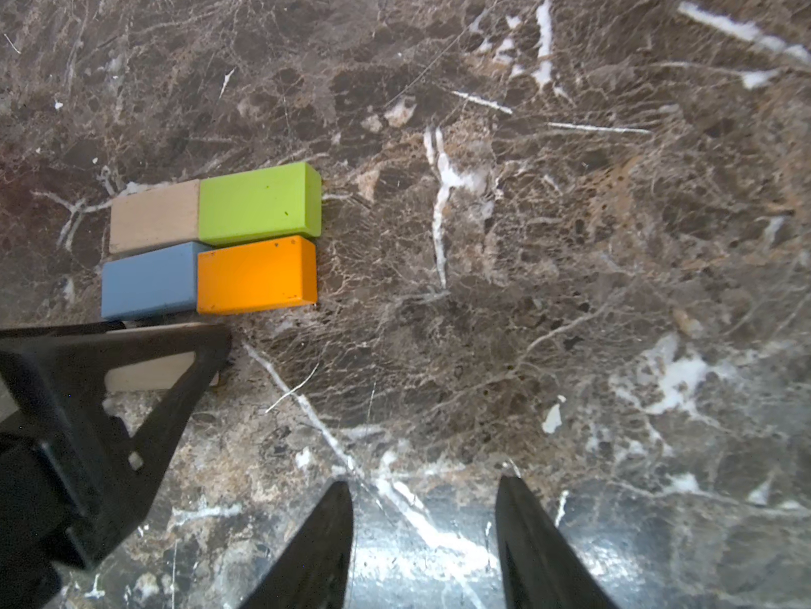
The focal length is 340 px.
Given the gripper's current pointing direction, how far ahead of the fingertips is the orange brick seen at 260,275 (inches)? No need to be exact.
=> about 3 in
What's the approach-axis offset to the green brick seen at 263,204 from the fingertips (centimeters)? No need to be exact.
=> about 10 cm
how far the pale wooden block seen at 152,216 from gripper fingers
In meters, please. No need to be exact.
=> about 0.19 m
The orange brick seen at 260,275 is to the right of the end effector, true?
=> no
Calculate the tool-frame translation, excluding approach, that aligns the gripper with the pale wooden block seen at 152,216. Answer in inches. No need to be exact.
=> left 6 in, up 2 in
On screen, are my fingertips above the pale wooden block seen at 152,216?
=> no
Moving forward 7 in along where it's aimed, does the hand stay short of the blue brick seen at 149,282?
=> no
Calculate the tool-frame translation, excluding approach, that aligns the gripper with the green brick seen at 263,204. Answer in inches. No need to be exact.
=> left 3 in, up 2 in
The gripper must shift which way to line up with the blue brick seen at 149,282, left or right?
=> left
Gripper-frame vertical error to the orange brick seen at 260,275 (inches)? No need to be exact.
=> up 1 in
